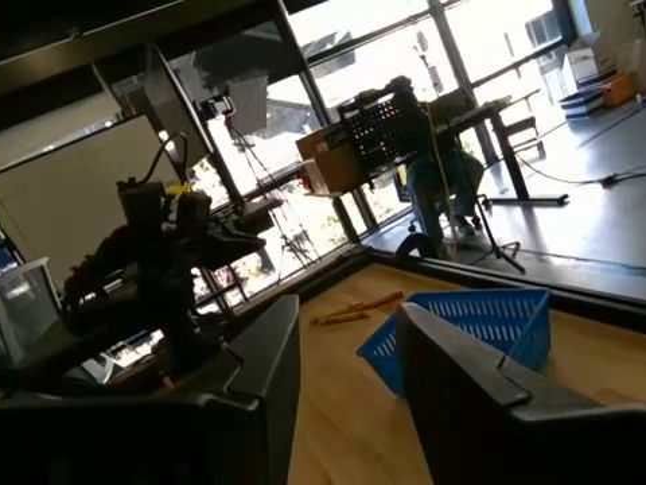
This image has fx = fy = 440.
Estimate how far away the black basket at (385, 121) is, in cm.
266.9
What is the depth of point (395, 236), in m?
3.688
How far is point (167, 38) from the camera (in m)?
3.271
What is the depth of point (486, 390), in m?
0.065
